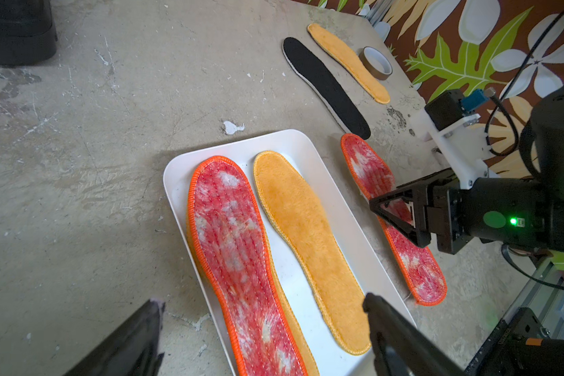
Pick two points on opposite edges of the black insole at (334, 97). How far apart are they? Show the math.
True size ~ 23.9 cm
Edge pixels: (285, 38), (368, 138)
Apparent size = sqrt((368 - 285)**2 + (138 - 38)**2) = 130 px
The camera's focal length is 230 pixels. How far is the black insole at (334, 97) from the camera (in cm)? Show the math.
Distance from the camera = focal length * true size / apparent size = 230 * 23.9 / 130 = 42.3 cm
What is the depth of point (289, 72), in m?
0.414
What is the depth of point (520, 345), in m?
0.321
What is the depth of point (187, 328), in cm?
19.8
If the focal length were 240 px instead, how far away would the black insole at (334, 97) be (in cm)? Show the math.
Distance from the camera = focal length * true size / apparent size = 240 * 23.9 / 130 = 44.1 cm
